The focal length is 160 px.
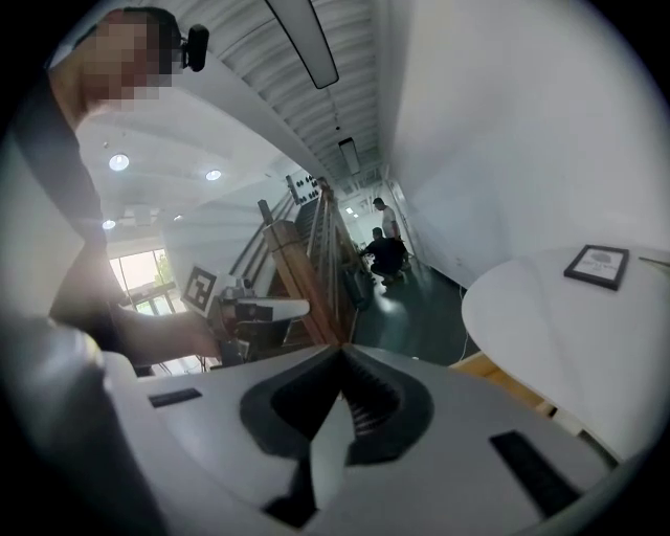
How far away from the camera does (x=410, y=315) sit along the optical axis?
1705mm

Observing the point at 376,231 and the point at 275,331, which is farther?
the point at 376,231

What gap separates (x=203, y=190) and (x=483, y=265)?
24.689 ft

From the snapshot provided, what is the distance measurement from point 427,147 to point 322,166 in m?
1.951

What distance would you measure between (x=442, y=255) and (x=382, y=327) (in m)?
1.234

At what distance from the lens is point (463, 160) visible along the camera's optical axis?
2.526 ft

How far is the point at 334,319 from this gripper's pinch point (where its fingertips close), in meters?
1.011

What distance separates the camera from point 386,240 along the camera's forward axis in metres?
2.932

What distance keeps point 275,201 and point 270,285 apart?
96.89 inches

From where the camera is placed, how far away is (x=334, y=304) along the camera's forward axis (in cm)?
144.1

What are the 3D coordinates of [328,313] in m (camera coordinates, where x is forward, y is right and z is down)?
(1.001, -0.079, 0.313)

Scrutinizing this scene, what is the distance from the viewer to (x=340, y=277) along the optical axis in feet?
7.172

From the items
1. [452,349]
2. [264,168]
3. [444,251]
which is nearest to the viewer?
[452,349]

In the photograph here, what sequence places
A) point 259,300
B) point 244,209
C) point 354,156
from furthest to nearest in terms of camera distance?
point 244,209
point 354,156
point 259,300

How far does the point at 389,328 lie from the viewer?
5.488ft

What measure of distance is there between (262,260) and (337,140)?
2387mm

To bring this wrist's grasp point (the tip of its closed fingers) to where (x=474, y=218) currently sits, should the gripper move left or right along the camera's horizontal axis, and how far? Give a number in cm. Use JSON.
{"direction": "right", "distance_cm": 100.1}

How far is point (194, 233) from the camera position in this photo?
1.589 m

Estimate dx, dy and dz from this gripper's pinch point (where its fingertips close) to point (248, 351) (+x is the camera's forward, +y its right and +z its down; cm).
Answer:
(9.1, -12.9, 7.4)

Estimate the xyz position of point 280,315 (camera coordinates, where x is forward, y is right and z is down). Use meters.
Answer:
(0.203, -0.083, 0.069)

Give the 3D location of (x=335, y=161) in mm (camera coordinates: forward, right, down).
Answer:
(2762, -93, -2037)

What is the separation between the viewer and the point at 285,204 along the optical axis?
165.73 inches

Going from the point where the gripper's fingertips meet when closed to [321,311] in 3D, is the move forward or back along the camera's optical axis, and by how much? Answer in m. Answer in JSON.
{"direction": "forward", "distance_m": 0.831}

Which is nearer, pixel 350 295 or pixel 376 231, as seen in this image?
pixel 350 295

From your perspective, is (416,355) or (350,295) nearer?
(416,355)

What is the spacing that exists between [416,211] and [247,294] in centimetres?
266.2

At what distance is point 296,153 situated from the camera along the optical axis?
1814mm
